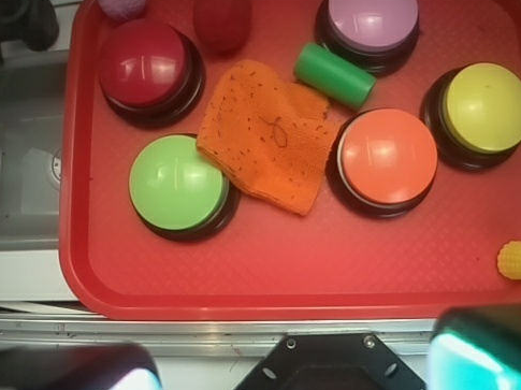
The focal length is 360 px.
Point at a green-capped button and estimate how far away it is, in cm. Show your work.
Position in the image: (177, 184)
Opposite edges: (145, 148), (202, 222)
Size in pixels = √((202 - 145)² + (222 - 148)²) = 93 px
Actual size ≈ 6.8 cm
Depth = focal length · actual size / size in pixels = 360 · 6.8 / 93 = 26.3 cm
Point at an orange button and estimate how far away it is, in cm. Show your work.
Position in the image: (389, 157)
Opposite edges: (386, 109), (386, 215)
Size in pixels = 215 - 109 = 106 px
Actual size ≈ 7.9 cm
Depth = focal length · actual size / size in pixels = 360 · 7.9 / 106 = 26.8 cm
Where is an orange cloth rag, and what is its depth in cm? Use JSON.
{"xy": [277, 134], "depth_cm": 26.2}
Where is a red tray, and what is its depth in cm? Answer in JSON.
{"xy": [295, 282], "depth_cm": 28.7}
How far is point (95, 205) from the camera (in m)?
0.289
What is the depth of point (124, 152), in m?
0.291
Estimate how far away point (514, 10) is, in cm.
29.3
